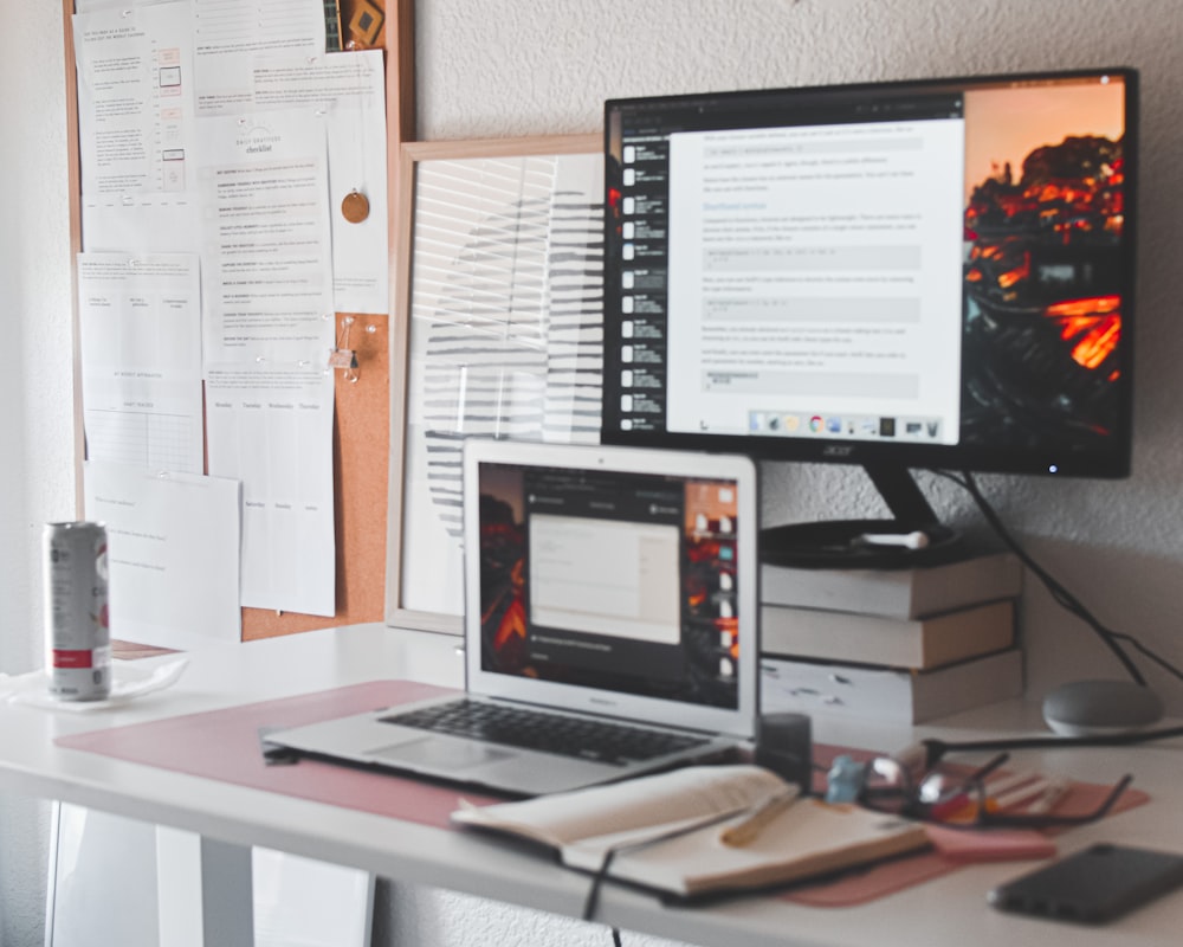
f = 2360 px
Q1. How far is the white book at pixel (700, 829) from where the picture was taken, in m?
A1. roughly 1.459 metres

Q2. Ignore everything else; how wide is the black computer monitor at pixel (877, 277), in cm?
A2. roughly 41.0 centimetres

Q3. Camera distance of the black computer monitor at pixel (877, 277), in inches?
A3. roughly 72.5 inches

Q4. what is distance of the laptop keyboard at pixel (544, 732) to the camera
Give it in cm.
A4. roughly 168.7 centimetres

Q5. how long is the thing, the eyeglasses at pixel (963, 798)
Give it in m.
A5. roughly 0.159 metres

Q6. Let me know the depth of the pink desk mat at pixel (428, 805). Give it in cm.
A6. roughly 154.9 centimetres

